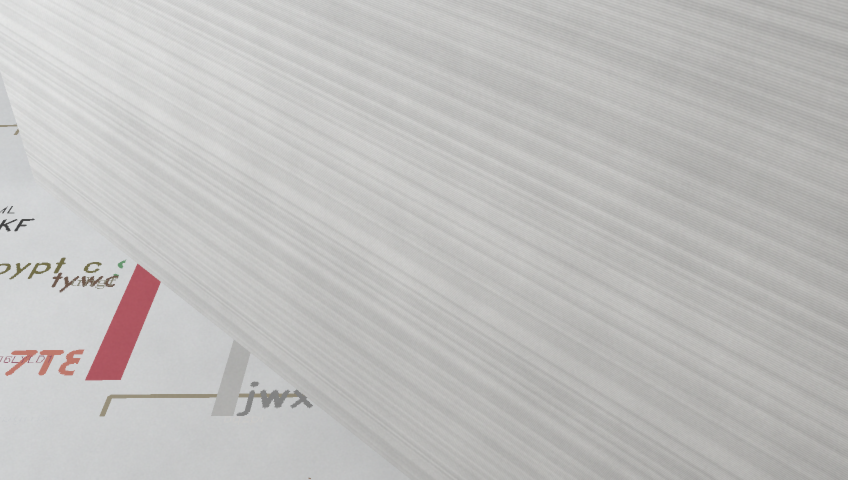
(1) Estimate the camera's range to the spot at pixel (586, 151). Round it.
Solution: 19 centimeters
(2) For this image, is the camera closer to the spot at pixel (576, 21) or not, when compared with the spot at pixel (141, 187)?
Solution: yes
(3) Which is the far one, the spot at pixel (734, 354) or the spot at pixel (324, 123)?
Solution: the spot at pixel (324, 123)
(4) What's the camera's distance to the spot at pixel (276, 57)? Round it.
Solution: 26 centimeters
